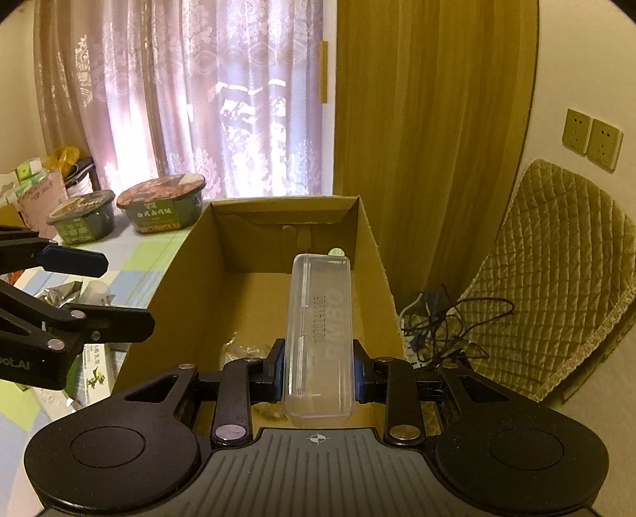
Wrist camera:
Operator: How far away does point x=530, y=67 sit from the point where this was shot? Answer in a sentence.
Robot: Relative to the camera, point x=530, y=67 sits at a depth of 0.451 m.
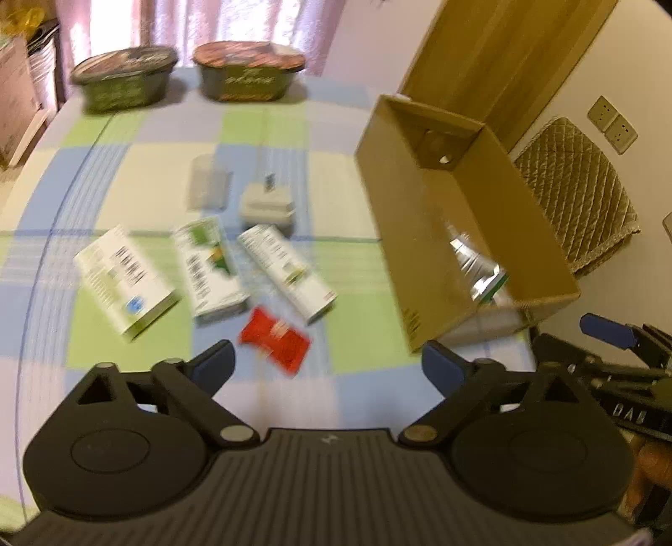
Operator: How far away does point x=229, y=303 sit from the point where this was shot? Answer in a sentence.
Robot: Relative to the camera, point x=229, y=303 sits at a depth of 0.297 m.
